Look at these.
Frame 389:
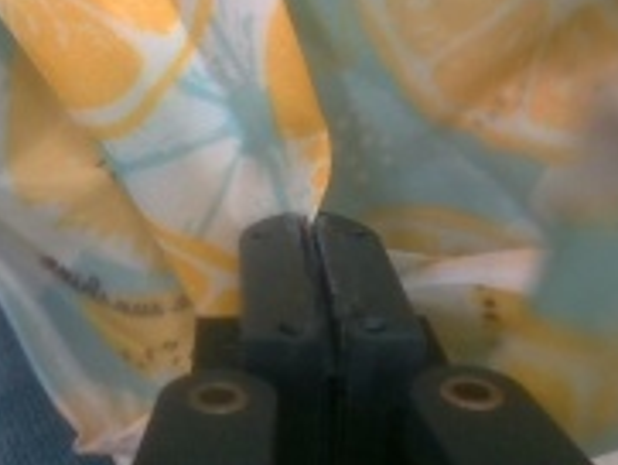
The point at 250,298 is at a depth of 8.8 cm.
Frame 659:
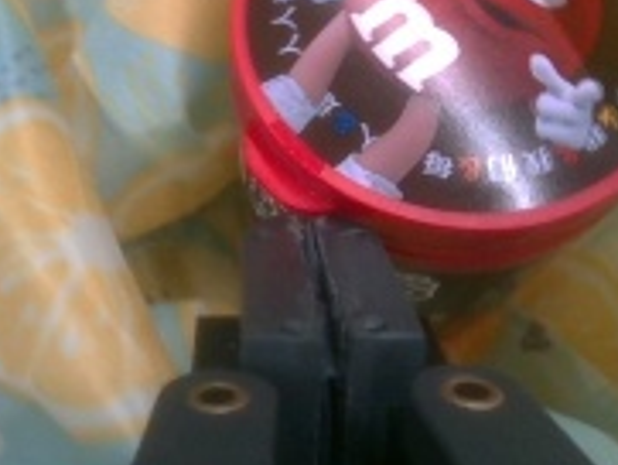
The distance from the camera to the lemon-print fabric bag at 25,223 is 10.5 cm.
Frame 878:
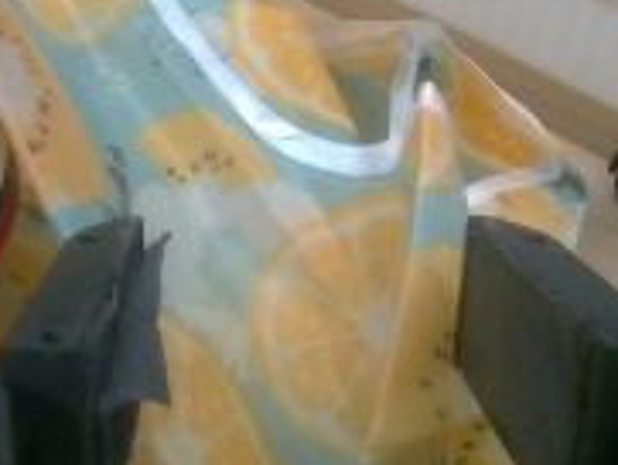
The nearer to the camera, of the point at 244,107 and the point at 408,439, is the point at 408,439.
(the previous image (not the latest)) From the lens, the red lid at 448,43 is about 10.2 cm away.
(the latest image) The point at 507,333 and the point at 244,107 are 8.9 cm apart.
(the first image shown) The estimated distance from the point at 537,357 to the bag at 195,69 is 7.6 cm.
